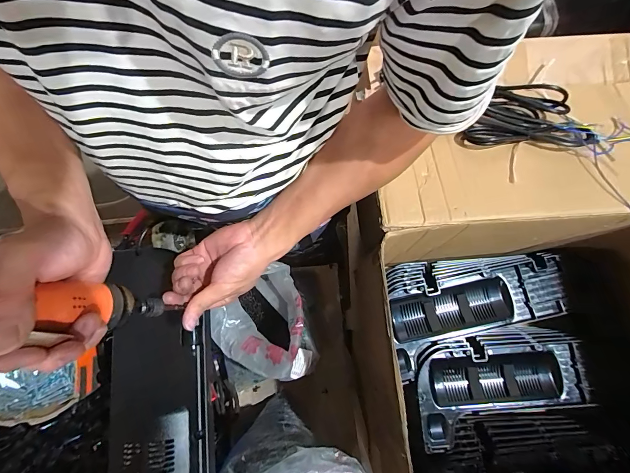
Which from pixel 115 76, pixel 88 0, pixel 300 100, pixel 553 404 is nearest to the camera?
pixel 88 0

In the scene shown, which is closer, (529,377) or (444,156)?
(444,156)

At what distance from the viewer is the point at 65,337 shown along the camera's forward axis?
233 mm

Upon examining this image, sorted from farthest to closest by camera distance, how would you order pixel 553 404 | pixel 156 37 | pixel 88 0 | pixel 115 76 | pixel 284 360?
1. pixel 553 404
2. pixel 284 360
3. pixel 115 76
4. pixel 156 37
5. pixel 88 0

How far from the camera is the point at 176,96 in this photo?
241mm

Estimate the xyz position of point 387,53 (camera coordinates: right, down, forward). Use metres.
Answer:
(0.057, -0.144, 0.260)

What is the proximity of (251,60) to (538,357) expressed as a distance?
76.6 cm

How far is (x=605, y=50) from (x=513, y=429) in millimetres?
757

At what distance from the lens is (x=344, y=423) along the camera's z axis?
73.9 centimetres

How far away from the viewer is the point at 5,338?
7.55 inches

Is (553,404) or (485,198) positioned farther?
(553,404)

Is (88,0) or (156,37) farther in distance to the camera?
(156,37)

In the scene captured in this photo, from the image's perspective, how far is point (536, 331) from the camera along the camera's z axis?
27.59 inches

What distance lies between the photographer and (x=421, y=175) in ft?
1.724

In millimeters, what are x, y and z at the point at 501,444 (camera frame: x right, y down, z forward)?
(346, 385, 613)

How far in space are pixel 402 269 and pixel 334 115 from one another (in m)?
0.462

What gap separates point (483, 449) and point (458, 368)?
0.465 ft

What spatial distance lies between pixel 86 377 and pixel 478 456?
0.696m

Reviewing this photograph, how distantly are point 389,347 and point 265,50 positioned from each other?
1.349 feet

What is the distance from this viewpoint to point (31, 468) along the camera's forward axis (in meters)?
0.552

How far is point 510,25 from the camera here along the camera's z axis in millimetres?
186

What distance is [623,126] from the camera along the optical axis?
57.8 centimetres

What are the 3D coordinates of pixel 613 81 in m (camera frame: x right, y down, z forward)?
(0.571, -0.297, 0.633)
